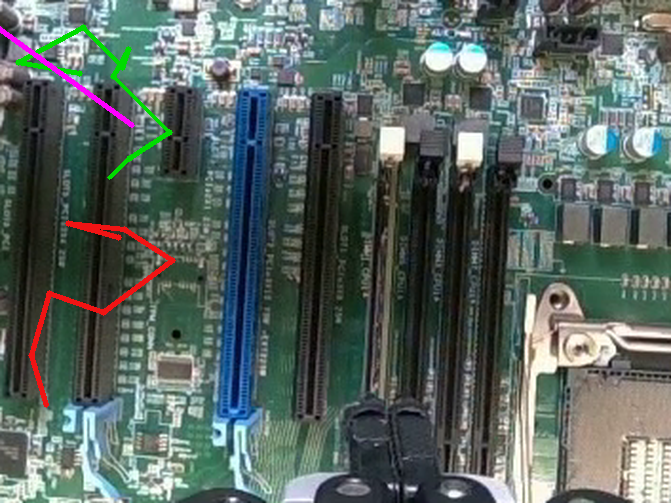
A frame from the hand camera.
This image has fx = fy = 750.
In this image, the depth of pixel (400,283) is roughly two hundred eleven millimetres.
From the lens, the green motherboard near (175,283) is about two hundred fifteen millimetres away.
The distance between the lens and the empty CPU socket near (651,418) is two hundred eight millimetres.
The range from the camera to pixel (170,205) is two hundred fourteen millimetres.
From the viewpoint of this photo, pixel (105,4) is two hundred fourteen millimetres away.
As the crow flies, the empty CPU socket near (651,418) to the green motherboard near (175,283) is one hundred thirty-eight millimetres.
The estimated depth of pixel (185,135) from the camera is two hundred four millimetres.
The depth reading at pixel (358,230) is two hundred twelve millimetres.
